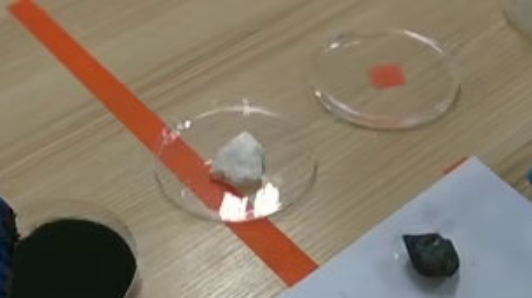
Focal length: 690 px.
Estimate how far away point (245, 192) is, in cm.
37.8
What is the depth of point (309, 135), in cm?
40.5
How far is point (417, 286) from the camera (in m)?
0.334
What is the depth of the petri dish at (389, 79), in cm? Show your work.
Physical span ≈ 9.0 cm
Opposite edges: (313, 79), (457, 79)
Span in the image = 457 - 313 = 144 px
Depth = focal length · physical span / span in the image = 690 · 9.0 / 144 = 43.1 cm
